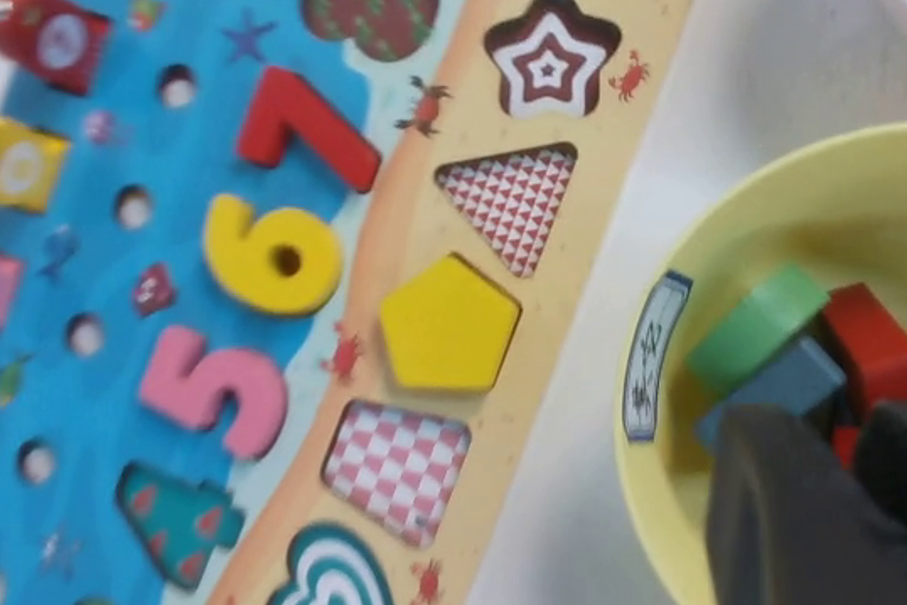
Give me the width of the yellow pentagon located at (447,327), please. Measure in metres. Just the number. 0.034
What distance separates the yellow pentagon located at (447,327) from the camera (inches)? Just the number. 10.1
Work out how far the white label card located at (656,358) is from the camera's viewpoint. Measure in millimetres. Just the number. 227
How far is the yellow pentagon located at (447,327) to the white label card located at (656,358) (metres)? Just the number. 0.055
